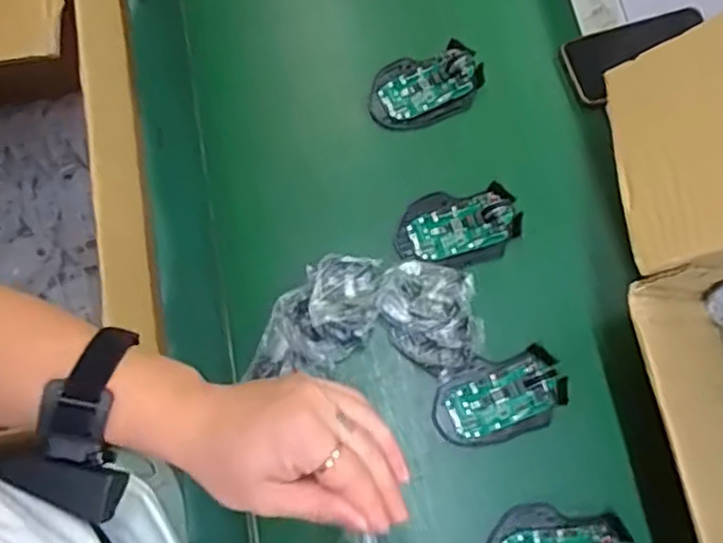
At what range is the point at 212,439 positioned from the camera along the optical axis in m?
0.366

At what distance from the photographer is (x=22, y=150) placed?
0.899 m

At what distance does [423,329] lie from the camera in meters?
0.566

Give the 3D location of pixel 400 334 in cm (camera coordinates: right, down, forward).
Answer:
(3.4, 5.4, 57.0)

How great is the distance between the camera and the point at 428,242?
612 millimetres

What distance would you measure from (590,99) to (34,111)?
28.24 inches

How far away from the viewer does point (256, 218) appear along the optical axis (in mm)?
705

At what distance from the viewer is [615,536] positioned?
54.2 centimetres

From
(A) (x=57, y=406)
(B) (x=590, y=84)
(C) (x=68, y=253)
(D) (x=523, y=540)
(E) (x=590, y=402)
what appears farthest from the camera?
(C) (x=68, y=253)

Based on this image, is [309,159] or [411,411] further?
[309,159]

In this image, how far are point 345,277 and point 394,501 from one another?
241 millimetres

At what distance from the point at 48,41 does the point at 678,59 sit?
52.2 centimetres

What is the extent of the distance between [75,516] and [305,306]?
0.845 feet

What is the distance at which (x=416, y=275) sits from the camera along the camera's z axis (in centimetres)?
59.0

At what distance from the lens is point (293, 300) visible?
1.914 ft

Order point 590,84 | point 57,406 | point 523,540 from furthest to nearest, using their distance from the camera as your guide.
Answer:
point 590,84
point 523,540
point 57,406

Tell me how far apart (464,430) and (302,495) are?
0.760 ft

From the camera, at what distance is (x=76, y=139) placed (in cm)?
89.3

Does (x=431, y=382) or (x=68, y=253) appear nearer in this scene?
(x=431, y=382)

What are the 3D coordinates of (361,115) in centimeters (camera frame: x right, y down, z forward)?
(0.0, -15.8, 67.3)

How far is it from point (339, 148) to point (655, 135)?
12.37 inches

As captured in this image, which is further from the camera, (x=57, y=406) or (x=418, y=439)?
(x=418, y=439)

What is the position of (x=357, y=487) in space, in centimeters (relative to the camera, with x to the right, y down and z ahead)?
(-0.2, 12.2, 37.2)
